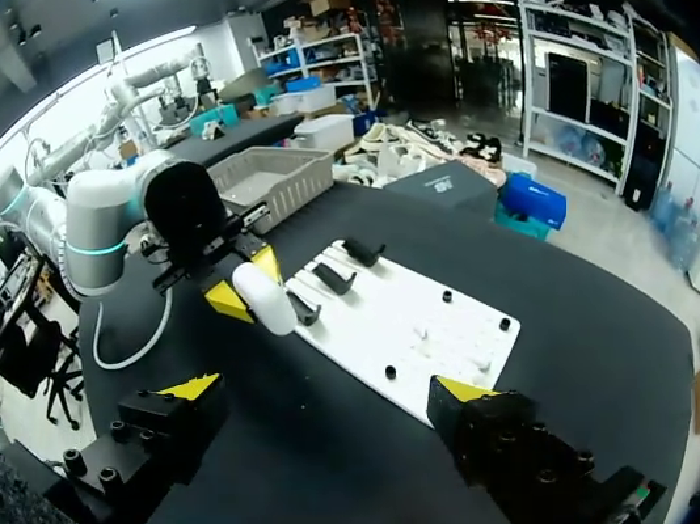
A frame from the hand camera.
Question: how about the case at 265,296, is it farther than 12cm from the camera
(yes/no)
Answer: Yes.

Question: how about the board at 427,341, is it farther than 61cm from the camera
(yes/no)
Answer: No.

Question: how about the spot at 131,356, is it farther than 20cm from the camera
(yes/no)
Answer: Yes.

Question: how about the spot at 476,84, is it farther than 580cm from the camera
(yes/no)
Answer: No.

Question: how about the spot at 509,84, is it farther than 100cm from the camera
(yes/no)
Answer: Yes.

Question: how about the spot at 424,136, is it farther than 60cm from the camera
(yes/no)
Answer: Yes.

